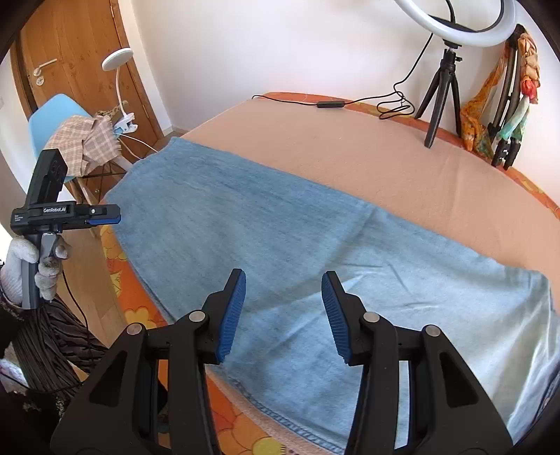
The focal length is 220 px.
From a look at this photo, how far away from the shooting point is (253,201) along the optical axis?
0.894ft

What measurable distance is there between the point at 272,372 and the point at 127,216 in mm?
319

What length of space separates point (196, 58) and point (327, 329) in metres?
1.149

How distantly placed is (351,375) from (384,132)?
0.402 meters

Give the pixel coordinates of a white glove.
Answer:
(48, 272)

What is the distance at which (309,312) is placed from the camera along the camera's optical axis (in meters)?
0.171

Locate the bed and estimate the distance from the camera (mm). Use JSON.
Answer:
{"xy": [402, 168], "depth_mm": 289}

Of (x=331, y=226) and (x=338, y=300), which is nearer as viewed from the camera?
(x=338, y=300)

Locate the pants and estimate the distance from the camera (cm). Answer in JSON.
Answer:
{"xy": [280, 245], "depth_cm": 22.3}

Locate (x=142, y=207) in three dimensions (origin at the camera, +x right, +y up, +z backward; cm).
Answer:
(-22.7, 2.4, -29.9)

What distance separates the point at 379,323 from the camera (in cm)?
6.9

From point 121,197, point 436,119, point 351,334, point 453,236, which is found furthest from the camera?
point 121,197

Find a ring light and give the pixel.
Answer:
(455,28)

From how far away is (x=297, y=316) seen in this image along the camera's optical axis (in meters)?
0.170

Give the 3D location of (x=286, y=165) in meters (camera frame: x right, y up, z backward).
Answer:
(0.007, 0.089, -0.328)

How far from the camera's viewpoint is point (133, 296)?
0.215 meters

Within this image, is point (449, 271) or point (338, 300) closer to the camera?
point (338, 300)

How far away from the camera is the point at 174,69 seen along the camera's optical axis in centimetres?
93.9

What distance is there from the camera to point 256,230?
9.47 inches

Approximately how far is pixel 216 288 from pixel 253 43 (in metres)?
0.744

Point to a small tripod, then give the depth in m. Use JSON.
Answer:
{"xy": [441, 94], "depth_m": 0.263}

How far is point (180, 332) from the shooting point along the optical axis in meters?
0.064
